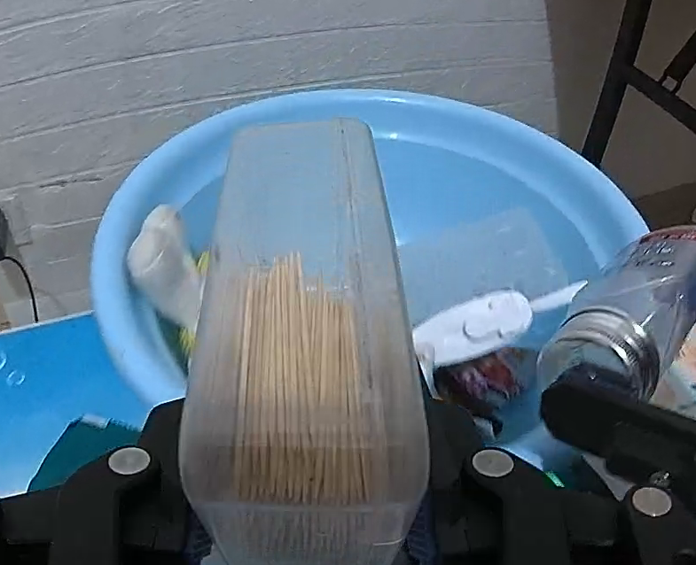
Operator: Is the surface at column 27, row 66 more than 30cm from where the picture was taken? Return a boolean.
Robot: True
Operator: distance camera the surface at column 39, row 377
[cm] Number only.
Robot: 26.9
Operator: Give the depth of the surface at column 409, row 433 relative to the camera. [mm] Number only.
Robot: 73
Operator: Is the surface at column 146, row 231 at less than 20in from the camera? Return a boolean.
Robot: True
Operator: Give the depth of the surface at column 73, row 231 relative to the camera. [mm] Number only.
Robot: 743
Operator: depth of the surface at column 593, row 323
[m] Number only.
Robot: 0.131
